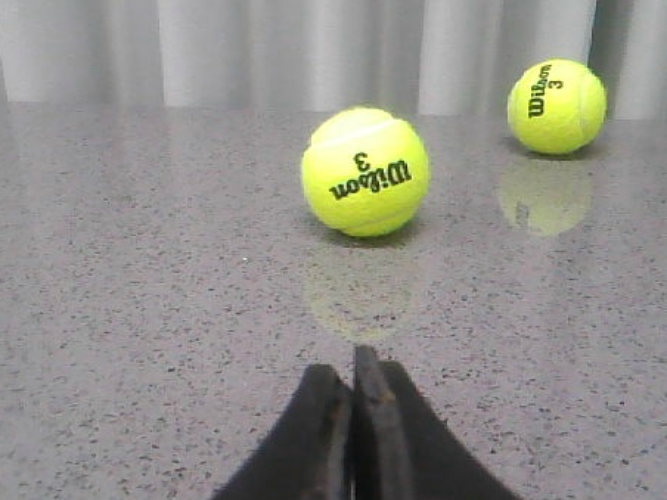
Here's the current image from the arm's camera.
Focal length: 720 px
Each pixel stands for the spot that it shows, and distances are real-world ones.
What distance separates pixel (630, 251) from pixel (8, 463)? About 0.303 meters.
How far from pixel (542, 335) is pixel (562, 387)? About 0.037 meters.
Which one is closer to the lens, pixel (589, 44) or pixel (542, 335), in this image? Pixel (542, 335).
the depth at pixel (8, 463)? About 0.230 meters.
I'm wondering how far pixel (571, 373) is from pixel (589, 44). About 0.446 meters.
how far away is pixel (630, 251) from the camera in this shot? About 0.376 meters.
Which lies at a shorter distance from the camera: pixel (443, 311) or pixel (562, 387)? Pixel (562, 387).
